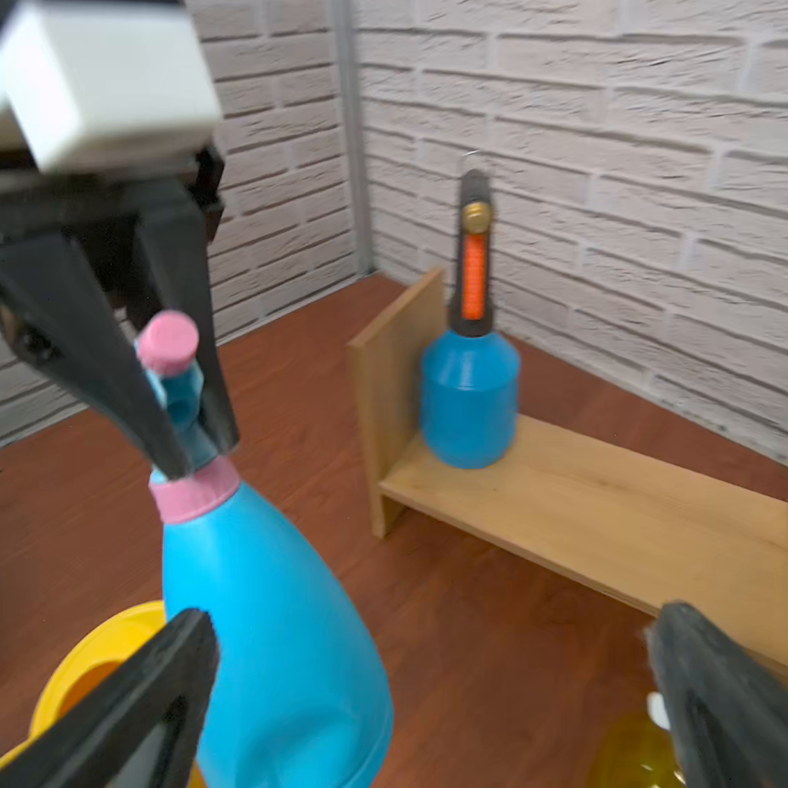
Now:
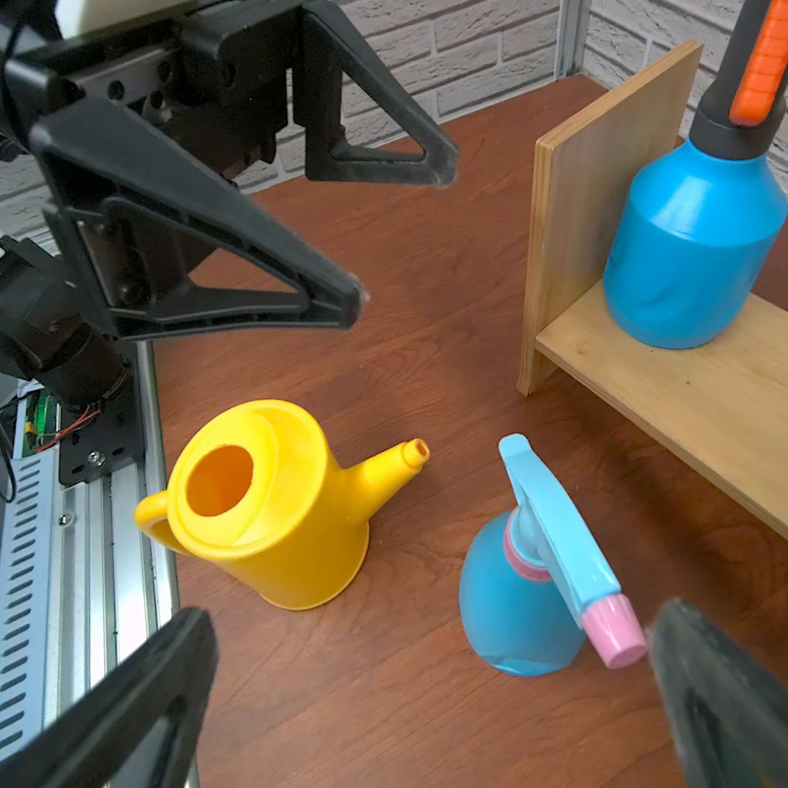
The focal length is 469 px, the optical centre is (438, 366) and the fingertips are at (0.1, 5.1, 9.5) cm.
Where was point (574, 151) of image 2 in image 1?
[376, 345]
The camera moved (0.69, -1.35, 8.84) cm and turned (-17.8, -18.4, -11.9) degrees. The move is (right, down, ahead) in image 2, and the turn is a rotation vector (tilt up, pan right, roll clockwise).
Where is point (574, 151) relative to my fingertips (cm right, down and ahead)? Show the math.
Match in image 1: (376, 345)
Lens distortion: small, but non-square pixels can throw off triangulation
Estimated depth: about 27.3 cm
Right of the camera: about 7.9 cm
Down from the camera: about -11.7 cm
From the fingertips = (right, down, depth) - fingertips = (7.9, -11.7, 27.3) - (0.1, 5.1, 9.5) = (7.8, -16.8, 17.8) cm
Between the fingers? no
